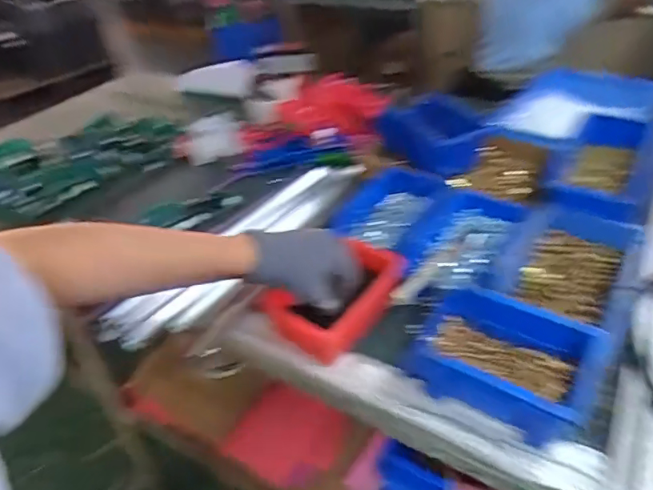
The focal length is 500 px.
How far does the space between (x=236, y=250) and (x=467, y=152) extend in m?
0.416

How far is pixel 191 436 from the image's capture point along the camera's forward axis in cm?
91.2

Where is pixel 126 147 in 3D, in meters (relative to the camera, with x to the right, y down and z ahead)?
(-0.416, -0.203, 1.060)

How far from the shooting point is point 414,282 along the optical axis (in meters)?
0.554

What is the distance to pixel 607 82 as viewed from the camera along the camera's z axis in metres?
0.892

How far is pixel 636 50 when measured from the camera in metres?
1.343

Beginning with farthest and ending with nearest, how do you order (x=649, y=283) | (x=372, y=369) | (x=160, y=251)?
(x=649, y=283), (x=372, y=369), (x=160, y=251)

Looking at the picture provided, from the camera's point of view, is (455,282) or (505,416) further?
(455,282)

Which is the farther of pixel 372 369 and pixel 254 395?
pixel 254 395

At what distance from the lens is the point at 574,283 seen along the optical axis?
1.834ft

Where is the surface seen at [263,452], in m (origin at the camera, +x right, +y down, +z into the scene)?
(-0.111, 0.369, 0.894)

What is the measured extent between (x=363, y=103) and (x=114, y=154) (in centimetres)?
54.2

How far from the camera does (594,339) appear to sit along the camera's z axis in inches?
17.24

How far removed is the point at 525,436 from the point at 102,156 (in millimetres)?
971

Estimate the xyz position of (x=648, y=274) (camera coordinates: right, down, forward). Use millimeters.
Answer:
(415, 38, 629)

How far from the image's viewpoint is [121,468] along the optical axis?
1.241m

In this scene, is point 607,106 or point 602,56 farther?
point 602,56

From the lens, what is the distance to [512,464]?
1.406 feet

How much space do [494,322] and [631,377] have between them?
160 millimetres

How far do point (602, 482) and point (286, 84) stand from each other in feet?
2.457

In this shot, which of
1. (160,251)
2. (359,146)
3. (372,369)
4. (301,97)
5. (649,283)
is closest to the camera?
(160,251)

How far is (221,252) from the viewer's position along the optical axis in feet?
1.507

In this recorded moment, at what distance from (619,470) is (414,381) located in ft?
0.650
